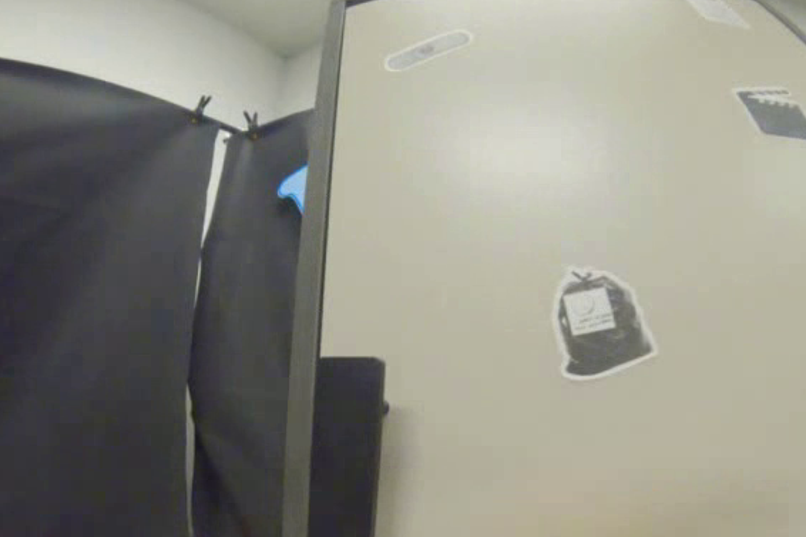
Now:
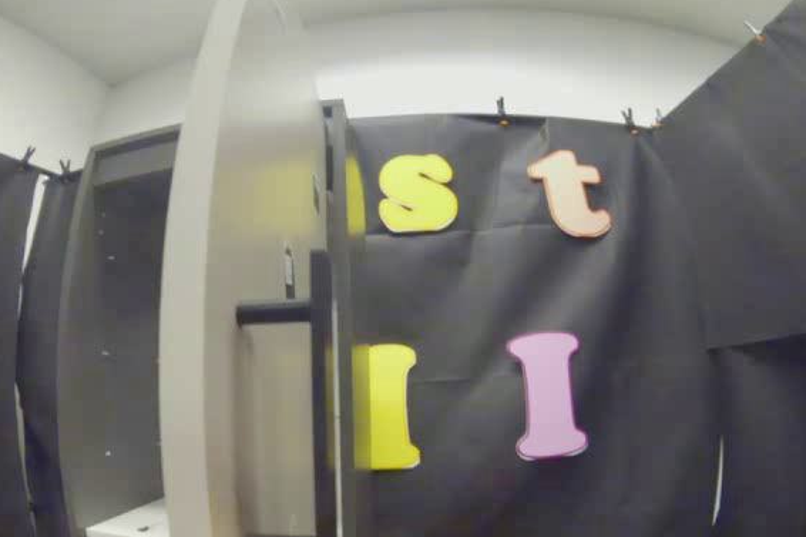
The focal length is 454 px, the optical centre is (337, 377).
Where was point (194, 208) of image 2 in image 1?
moved
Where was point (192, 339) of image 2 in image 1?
moved
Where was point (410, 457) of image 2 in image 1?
hidden
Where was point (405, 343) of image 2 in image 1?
hidden
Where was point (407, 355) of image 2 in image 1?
hidden
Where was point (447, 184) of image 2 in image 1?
hidden
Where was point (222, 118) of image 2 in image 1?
moved
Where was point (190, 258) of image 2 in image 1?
moved
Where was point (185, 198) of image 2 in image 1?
moved
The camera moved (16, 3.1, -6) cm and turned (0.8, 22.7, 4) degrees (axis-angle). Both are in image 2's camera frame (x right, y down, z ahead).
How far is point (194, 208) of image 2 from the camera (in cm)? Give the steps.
Same point in image 1: it moved, so can't triangulate
Depth ≈ 12.2 cm
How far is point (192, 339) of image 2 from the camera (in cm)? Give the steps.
Same point in image 1: it moved, so can't triangulate
Depth ≈ 11.9 cm
